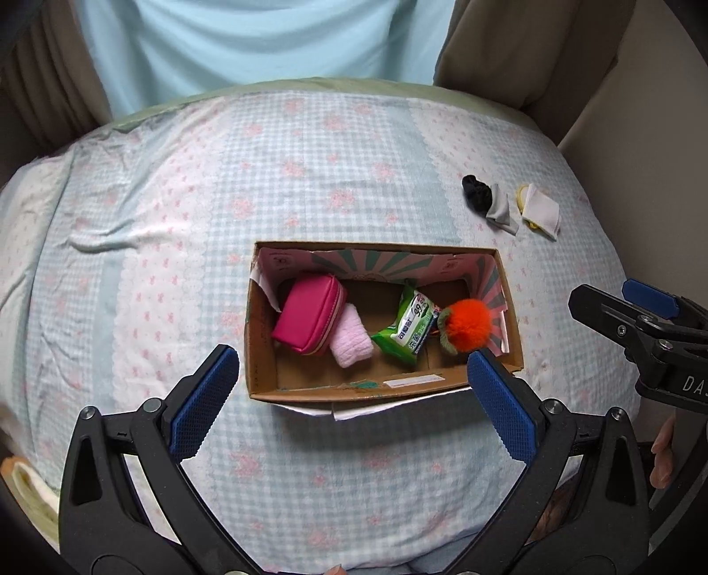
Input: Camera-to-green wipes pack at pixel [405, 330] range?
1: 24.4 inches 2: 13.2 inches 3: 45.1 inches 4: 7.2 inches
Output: 2
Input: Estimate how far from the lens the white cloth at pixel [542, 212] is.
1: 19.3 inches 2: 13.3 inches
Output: 1
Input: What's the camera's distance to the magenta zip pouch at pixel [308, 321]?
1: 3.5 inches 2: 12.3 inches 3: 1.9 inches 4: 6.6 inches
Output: 2
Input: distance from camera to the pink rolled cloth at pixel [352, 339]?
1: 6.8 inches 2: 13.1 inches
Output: 2
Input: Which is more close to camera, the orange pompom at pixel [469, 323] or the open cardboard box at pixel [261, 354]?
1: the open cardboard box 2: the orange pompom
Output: 1
